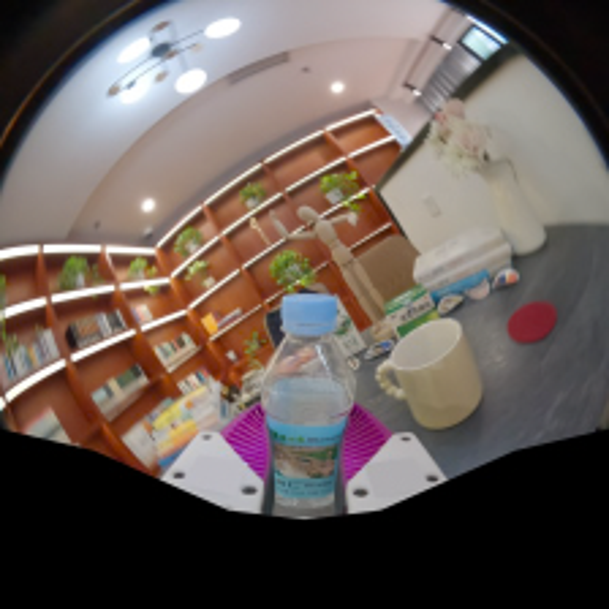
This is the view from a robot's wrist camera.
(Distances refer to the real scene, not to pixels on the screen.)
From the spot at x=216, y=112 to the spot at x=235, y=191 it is 113 centimetres.
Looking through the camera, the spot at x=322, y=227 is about 46 centimetres away.
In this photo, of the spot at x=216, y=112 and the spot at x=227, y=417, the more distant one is the spot at x=216, y=112.
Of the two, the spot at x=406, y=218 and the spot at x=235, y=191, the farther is the spot at x=235, y=191.
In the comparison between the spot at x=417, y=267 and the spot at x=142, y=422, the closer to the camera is the spot at x=417, y=267.
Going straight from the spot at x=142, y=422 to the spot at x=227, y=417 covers 149 centimetres.
